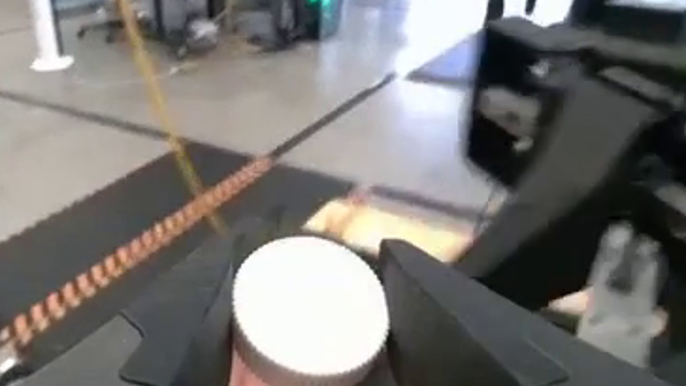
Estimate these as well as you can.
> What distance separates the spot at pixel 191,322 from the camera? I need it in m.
0.073 m.
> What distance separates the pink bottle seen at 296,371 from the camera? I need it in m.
0.089 m.
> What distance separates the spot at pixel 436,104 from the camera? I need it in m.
3.443 m.
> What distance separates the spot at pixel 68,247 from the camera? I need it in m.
2.055 m.
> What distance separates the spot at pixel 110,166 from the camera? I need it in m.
2.623 m.
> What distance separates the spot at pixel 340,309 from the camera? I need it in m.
0.097 m.
